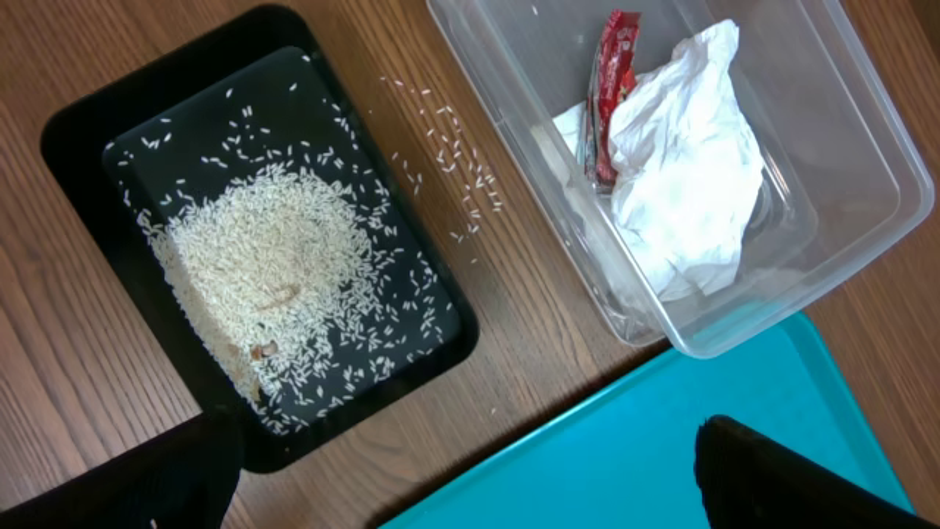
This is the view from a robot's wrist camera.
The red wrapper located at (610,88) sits 34.1 cm from the camera.
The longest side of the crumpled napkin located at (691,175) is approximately 16.6 cm.
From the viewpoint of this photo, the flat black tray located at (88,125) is 32.1 cm away.
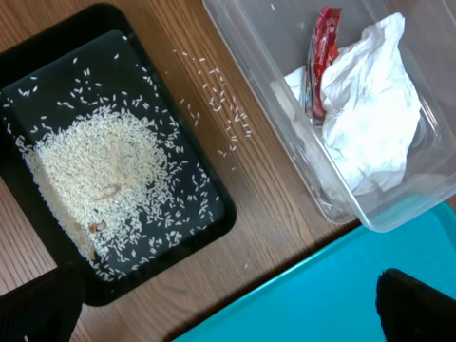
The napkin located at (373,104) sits 32.7 cm from the camera.
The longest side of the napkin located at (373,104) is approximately 16.6 cm.
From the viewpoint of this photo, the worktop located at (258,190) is 36.4 cm away.
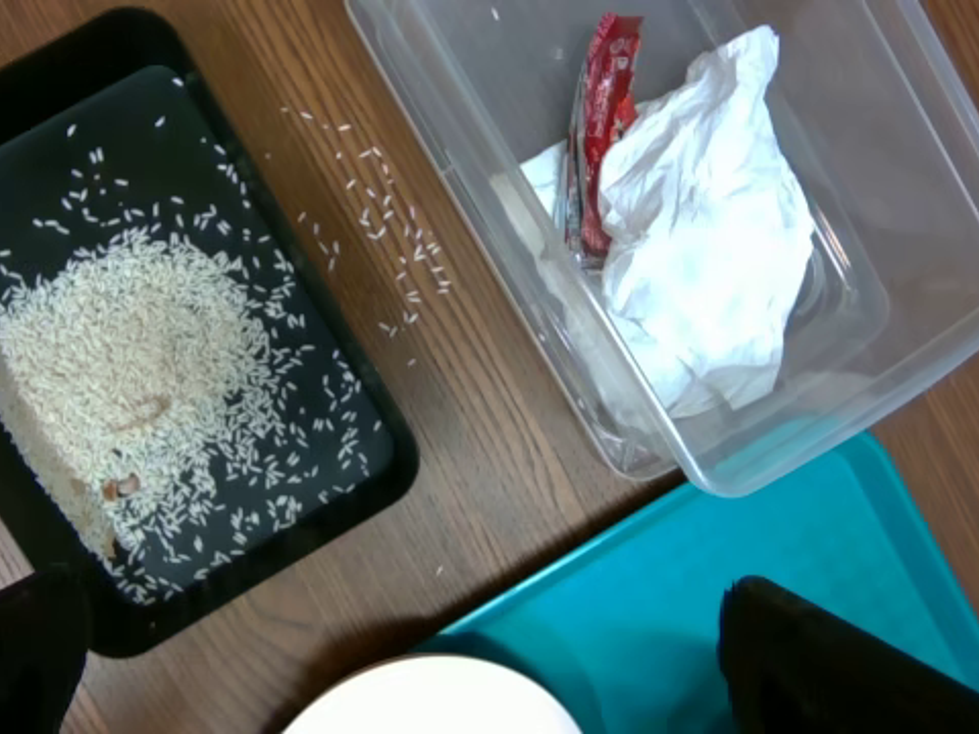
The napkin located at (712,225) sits 32.6 cm from the camera.
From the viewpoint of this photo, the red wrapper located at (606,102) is 34.1 cm away.
